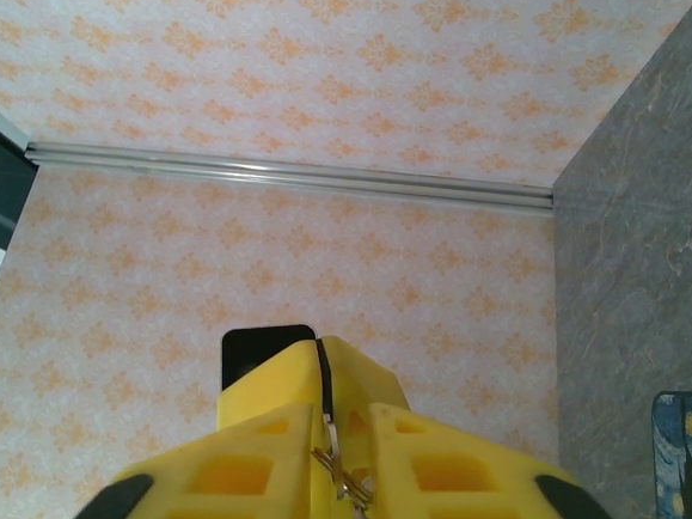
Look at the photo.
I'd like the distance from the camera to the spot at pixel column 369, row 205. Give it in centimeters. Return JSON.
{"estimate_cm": 82.1}
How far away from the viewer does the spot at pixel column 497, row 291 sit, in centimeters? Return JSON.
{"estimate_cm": 76.2}
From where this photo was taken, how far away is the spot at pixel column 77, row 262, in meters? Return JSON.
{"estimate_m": 0.813}
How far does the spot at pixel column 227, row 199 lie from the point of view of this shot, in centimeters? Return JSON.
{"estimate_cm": 83.8}
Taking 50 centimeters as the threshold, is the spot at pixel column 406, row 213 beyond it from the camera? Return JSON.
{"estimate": true}
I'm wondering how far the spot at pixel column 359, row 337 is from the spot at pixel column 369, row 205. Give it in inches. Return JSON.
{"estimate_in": 9.2}
